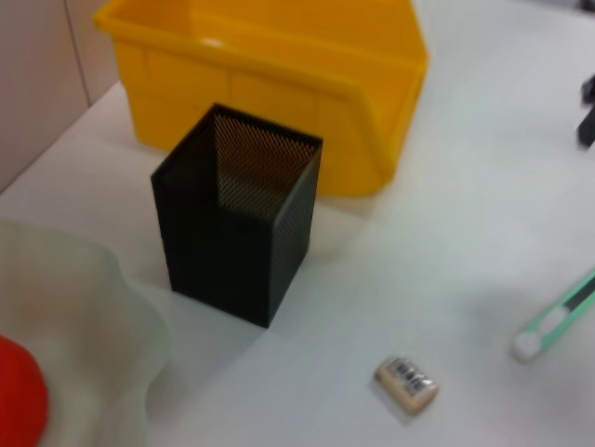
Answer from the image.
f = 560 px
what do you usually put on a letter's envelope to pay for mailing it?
A postage stamp
What distance is the fruit plate at <84, 316> from the camera at in cm? Return JSON.
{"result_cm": 33.9}
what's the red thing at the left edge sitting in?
The red thing is in a pale dish with a wavy rim.
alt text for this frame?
A black mesh cup, a yellow plastic bin and a few small items on a white tabletop.
what depth is the eraser at <406, 384> at
Measure in cm. Return JSON.
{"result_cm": 33.7}
distance camera the pen holder at <242, 223>
Measure in cm. Return JSON.
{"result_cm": 29.4}
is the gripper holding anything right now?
No, nothing visible
How much distance lies between the pen holder at <242, 223> and the point at <45, 155>, point to point in cm? Return JSON.
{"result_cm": 23.9}
